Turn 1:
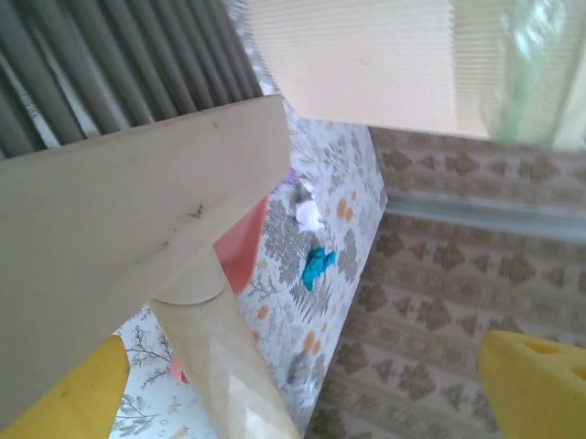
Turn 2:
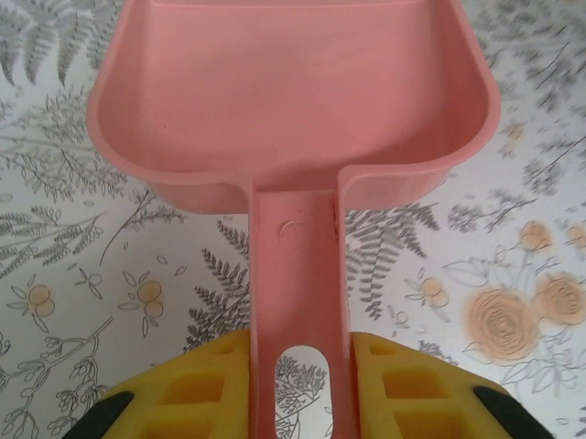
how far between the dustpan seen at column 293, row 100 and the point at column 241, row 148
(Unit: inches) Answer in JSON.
{"result_in": 1.2}
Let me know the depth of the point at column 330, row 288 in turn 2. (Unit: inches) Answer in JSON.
{"result_in": 3.6}
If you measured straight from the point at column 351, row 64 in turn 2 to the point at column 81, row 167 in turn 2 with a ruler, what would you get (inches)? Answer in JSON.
{"result_in": 6.5}
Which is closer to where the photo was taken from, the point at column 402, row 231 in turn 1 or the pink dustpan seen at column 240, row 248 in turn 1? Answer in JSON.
{"result": "pink dustpan seen at column 240, row 248 in turn 1"}
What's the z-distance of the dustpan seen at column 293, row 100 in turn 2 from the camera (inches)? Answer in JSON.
{"result_in": 5.9}
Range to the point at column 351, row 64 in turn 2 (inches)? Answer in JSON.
{"result_in": 6.1}
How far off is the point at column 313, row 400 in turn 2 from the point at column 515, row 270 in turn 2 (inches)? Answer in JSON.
{"result_in": 5.4}
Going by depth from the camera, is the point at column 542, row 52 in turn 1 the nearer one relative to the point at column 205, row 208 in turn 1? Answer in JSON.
{"result": false}
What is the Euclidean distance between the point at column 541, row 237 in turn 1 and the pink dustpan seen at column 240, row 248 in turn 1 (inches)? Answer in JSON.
{"result_in": 27.1}
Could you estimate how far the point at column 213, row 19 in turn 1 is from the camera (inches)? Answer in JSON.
{"result_in": 4.2}
